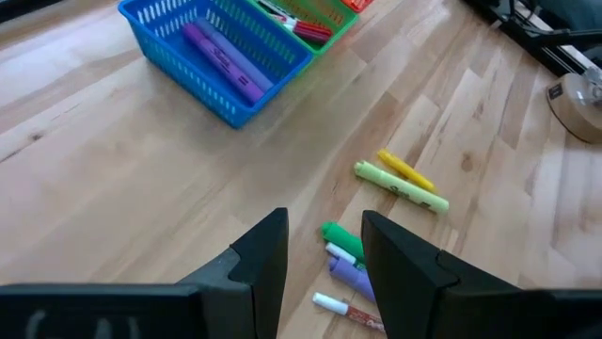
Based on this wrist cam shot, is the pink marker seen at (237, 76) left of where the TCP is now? yes
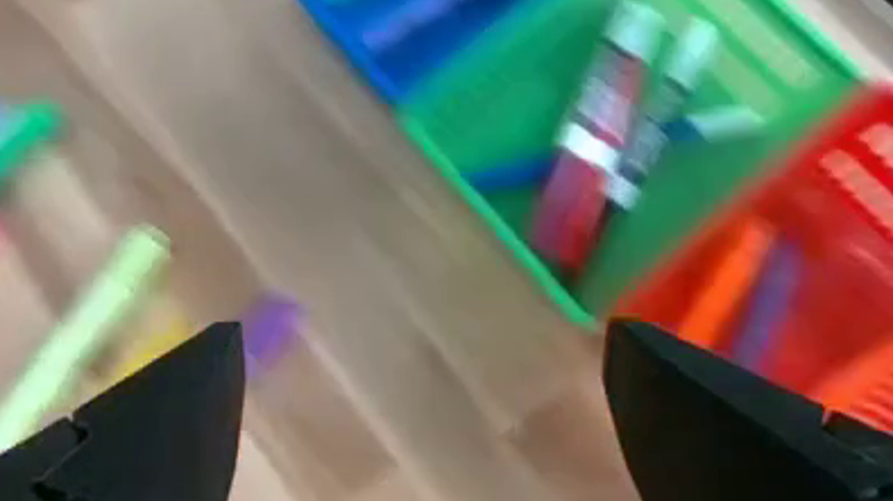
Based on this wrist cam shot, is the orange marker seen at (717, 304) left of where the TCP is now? no
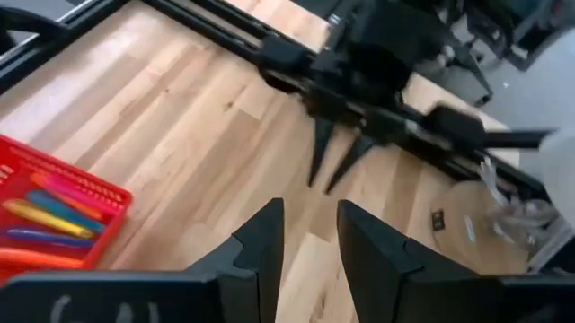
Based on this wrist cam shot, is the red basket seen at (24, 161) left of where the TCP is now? yes
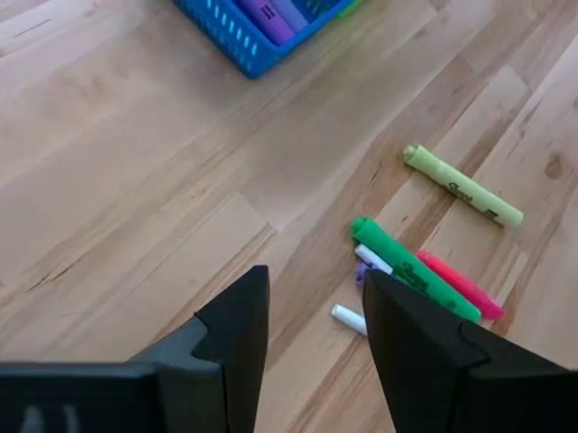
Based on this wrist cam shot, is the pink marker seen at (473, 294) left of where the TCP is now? no
